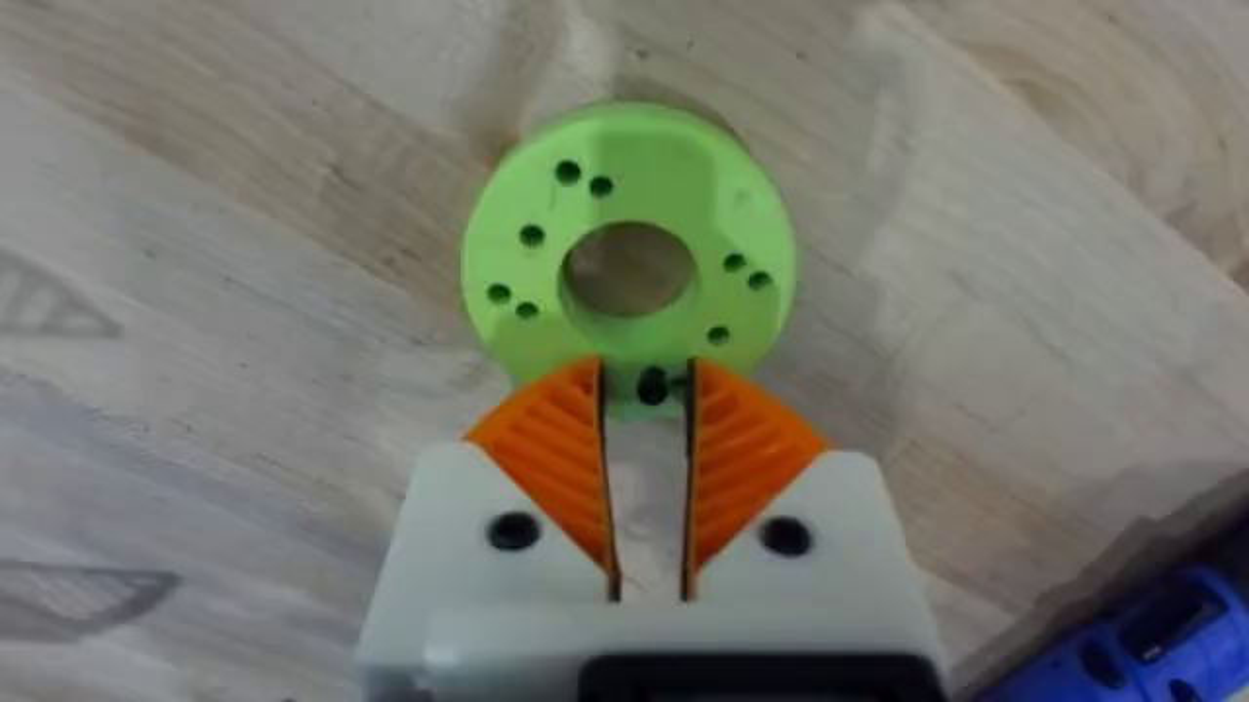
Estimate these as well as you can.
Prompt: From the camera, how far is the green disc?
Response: 7.4 in

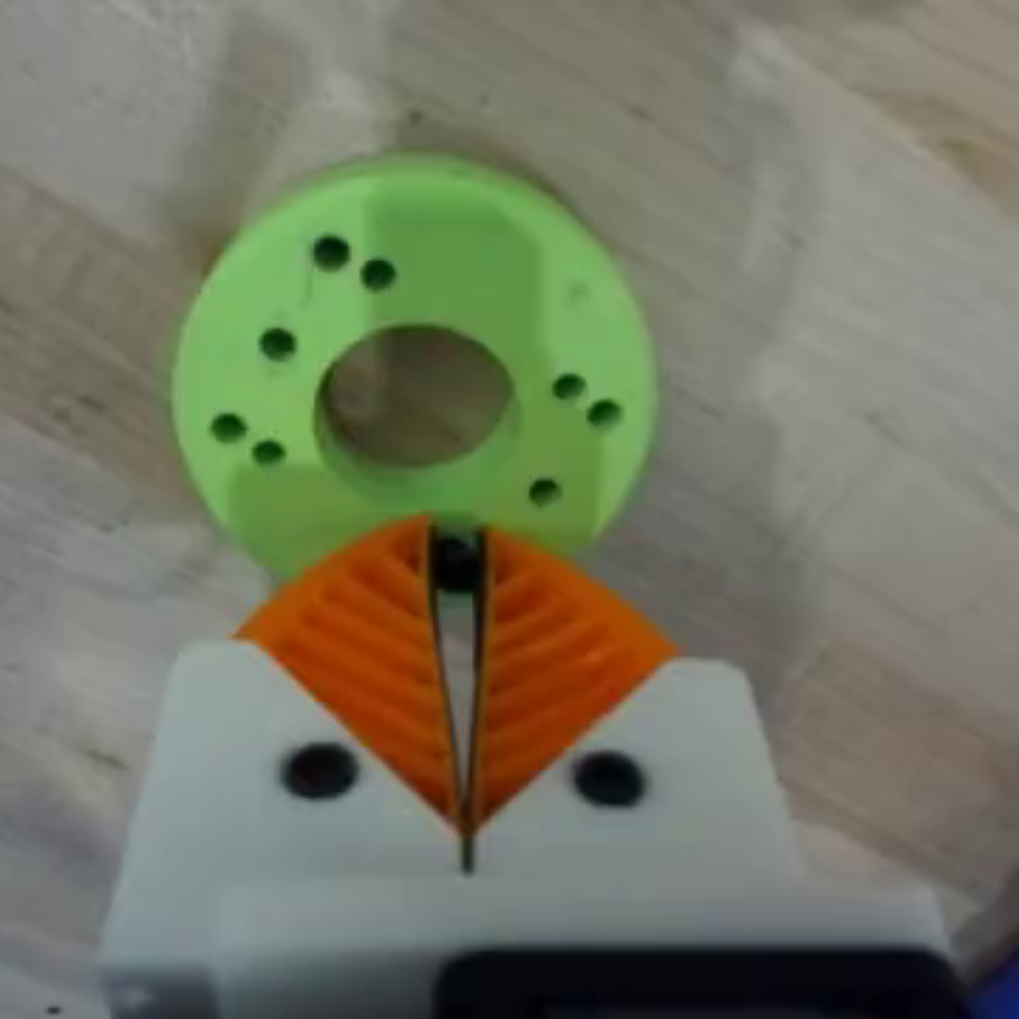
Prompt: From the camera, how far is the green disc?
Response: 6.9 in

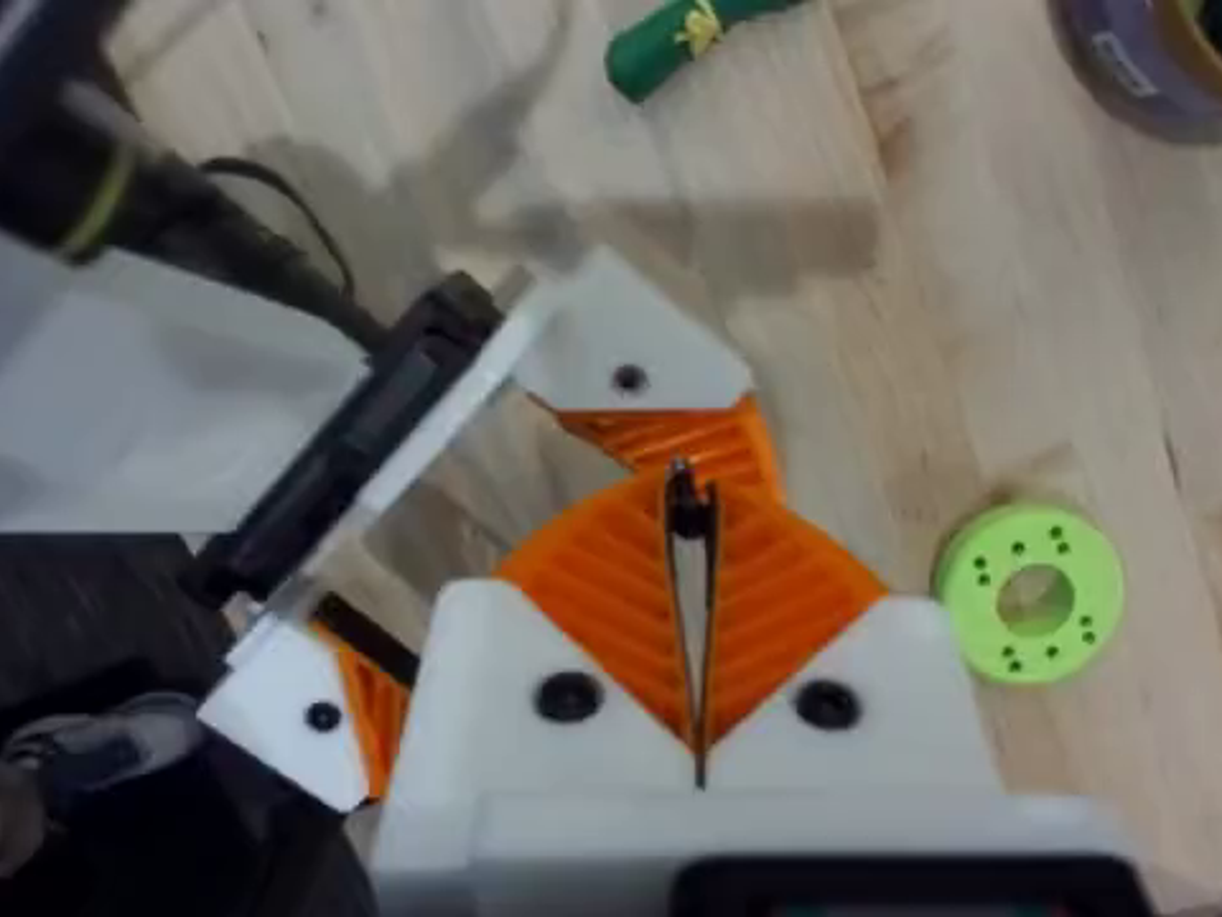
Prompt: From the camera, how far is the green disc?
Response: 17.9 in

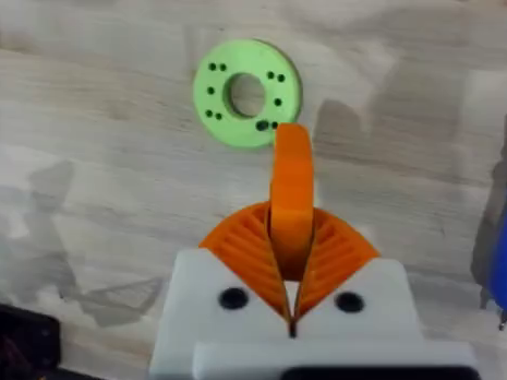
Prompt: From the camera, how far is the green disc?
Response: 12.5 in

